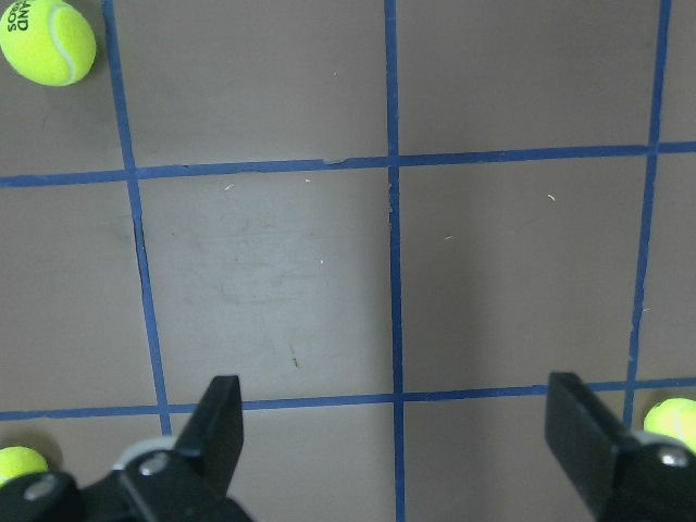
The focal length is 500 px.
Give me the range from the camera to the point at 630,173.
18.5 in
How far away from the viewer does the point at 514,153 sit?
18.3 in
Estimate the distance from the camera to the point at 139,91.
17.7 in
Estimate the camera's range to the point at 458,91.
17.9 in
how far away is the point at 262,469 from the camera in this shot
20.8 in
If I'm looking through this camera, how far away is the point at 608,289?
19.4 in
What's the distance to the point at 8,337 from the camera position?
19.5 in
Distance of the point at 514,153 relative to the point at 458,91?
3.0 in
